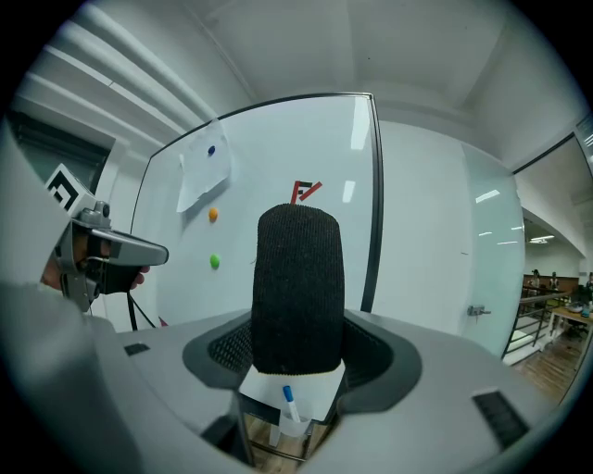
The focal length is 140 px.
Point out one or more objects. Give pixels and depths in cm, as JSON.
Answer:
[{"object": "eraser", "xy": [298, 286], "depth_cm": 8.5}]

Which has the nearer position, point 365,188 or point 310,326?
point 310,326

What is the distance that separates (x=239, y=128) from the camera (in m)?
0.35

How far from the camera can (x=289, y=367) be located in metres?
0.07

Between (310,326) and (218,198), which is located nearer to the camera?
(310,326)

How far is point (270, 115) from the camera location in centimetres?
32.4

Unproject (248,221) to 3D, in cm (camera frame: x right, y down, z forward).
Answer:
(-10.9, -3.8, 29.8)

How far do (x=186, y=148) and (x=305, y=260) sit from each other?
64.3cm

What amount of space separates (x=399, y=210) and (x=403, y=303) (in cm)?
63.4

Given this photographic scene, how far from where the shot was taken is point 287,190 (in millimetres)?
281

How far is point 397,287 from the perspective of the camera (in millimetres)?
789

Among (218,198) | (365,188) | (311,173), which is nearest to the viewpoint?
(365,188)

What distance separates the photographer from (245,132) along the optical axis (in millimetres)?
338

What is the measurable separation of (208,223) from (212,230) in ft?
0.10

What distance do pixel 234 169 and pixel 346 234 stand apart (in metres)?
0.32

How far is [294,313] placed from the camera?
0.08m

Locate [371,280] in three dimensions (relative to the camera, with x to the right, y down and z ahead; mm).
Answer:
(127, 72, 223)

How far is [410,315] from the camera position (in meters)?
0.74
